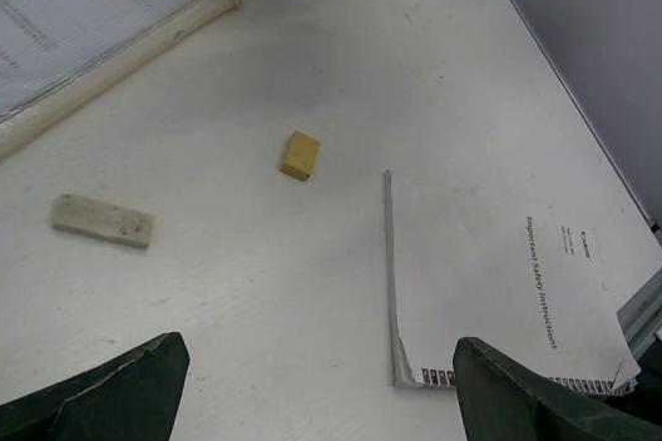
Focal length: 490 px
- Identify whether the grey eraser at <102, 221> is left or right of the gripper in the image.
a: right
b: left
- b
- How far must the end effector move forward until its tips are level with the grey eraser at <102, 221>?
a: 0.08 meters
b: 0.22 meters
c: 0.14 meters
d: 0.05 meters
- c
